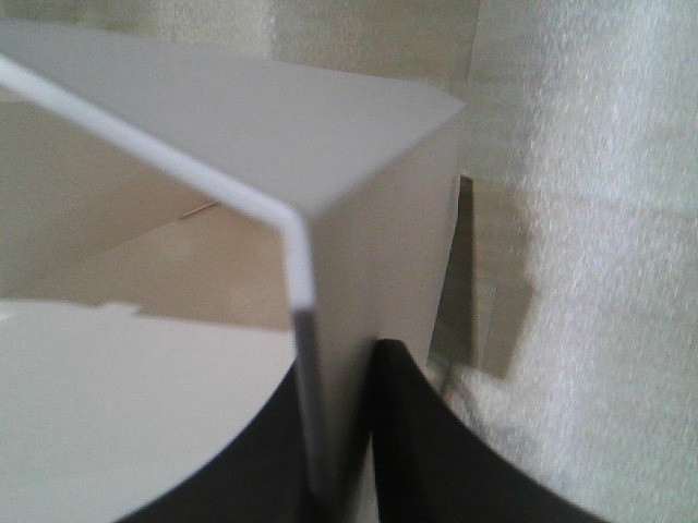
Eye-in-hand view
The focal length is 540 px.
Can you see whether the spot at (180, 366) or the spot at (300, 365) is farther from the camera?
the spot at (180, 366)
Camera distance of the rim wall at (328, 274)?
77 millimeters
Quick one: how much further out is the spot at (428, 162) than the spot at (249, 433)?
59 millimeters
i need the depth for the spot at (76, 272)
426 millimeters
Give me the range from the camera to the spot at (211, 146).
79 millimeters
